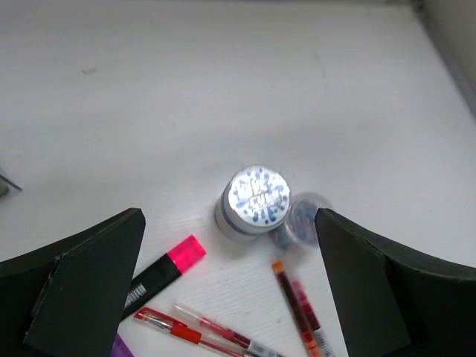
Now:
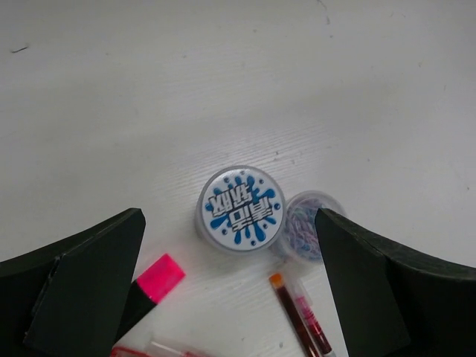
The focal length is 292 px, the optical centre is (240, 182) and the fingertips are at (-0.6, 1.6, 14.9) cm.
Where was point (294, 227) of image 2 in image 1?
[295, 220]
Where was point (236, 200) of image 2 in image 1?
[255, 190]
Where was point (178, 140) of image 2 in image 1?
[206, 148]
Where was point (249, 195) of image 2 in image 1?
[265, 187]
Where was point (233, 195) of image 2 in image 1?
[253, 185]
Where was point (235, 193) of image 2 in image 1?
[255, 184]
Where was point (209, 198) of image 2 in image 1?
[235, 186]
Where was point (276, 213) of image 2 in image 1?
[284, 202]
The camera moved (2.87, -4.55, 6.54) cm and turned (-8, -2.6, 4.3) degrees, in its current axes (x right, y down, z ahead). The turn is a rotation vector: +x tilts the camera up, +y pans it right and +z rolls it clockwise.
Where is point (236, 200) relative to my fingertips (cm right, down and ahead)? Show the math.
Match in image 1: (255, 190)
Lens distortion: small
With the camera's turn undone = (255, 190) rotated by (8, 2.6, -4.3) degrees = (267, 147)
Shift in y = 147 - 200 = -53 px
Pixels from centre = 147 - 182 = -35 px
Depth = (focal length · move down - pixels from centre · move ahead) / shift = (292 · (-4.55) - (-35) · 6.54) / (-53) = (-1328.6 - (-228.9)) / (-53) = -1099.7 / (-53) = 20.7 cm
Right of the camera = (x - centre x) · depth / focal length = (236 - 240) · 20.7 / 292 = -0.3 cm
Down from the camera = (y - centre y) · depth / focal length = (200 - 182) · 20.7 / 292 = 1.3 cm
From the fingertips = (right, down, depth) - fingertips = (-0.3, 1.3, 20.7) - (-0.6, 1.6, 14.9) = (0.3, -0.3, 5.8) cm
Would the fingertips close on that exact spot? no
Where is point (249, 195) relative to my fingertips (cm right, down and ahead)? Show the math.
Match in image 1: (265, 187)
Lens distortion: small
With the camera's turn undone = (265, 187) rotated by (8, 2.6, -4.3) degrees = (277, 144)
Shift in y = 144 - 195 = -51 px
Pixels from centre = 144 - 182 = -38 px
Depth = (focal length · move down - pixels from centre · move ahead) / shift = (292 · (-4.55) - (-38) · 6.54) / (-51) = (-1328.6 - (-248.52)) / (-51) = -1080.08 / (-51) = 21.2 cm
Right of the camera = (x - centre x) · depth / focal length = (249 - 240) · 21.2 / 292 = 0.7 cm
Down from the camera = (y - centre y) · depth / focal length = (195 - 182) · 21.2 / 292 = 0.9 cm
From the fingertips = (right, down, depth) - fingertips = (0.7, 0.9, 21.2) - (-0.6, 1.6, 14.9) = (1.3, -0.7, 6.3) cm
Would the fingertips close on that exact spot? no
